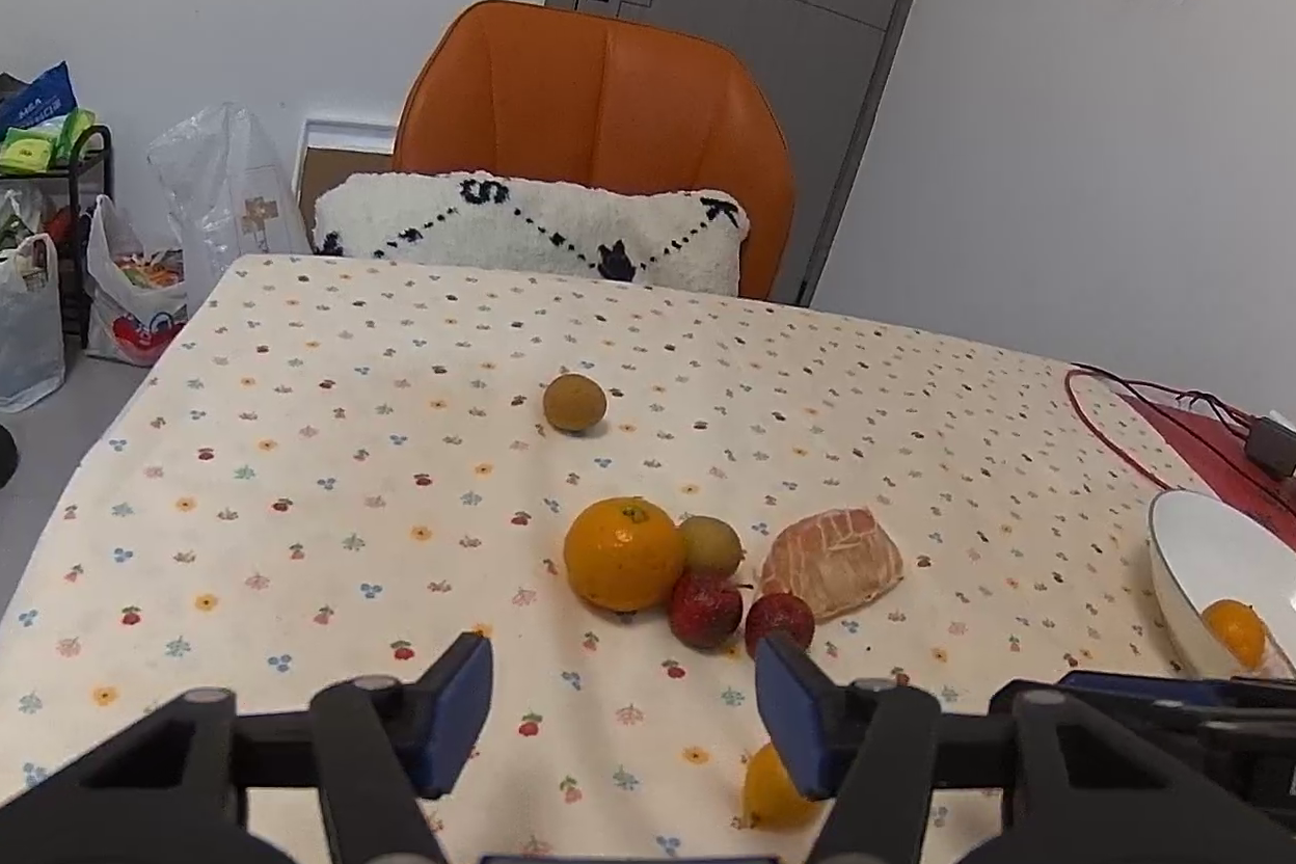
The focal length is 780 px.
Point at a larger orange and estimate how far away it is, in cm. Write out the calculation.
Location: (623, 548)
Edge pixels: (564, 554), (684, 554)
Size in pixels = 684 - 564 = 120 px
Real size ≈ 4.0 cm
Distance = focal length × real size / size in pixels = 780 × 4.0 / 120 = 26.0 cm
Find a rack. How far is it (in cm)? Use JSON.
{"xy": [92, 154], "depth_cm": 135.3}
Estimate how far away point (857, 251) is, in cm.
190.4
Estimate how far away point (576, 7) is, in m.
1.53
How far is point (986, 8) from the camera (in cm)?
137.4
